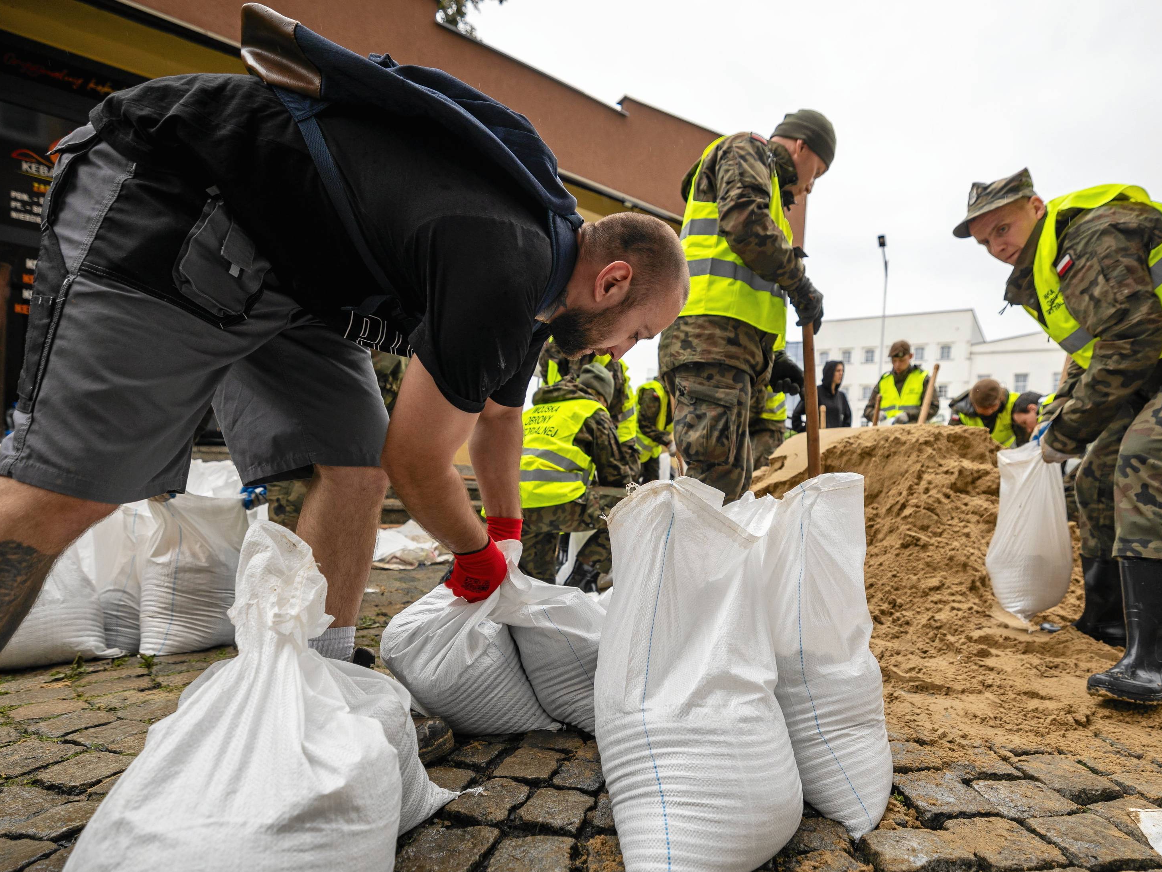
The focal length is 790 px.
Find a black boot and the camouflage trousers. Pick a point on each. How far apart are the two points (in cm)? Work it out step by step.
Black boot: pixel (1147, 634), depth ≈ 171.2 cm
Camouflage trousers: pixel (1161, 464), depth ≈ 174.7 cm
Difference in the image plane ≈ 37.4 cm
Depth difference = 174.7 - 171.2 = 3.5 cm
Distance = √(difference in the image plane² + depth difference²) = √(37.4² + 3.5²) = 37.6 cm
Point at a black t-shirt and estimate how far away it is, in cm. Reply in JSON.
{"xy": [400, 213], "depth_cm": 106.4}
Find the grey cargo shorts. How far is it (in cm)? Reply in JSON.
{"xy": [170, 343], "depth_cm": 103.2}
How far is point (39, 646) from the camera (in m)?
1.91
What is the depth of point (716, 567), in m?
1.17
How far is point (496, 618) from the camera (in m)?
1.42
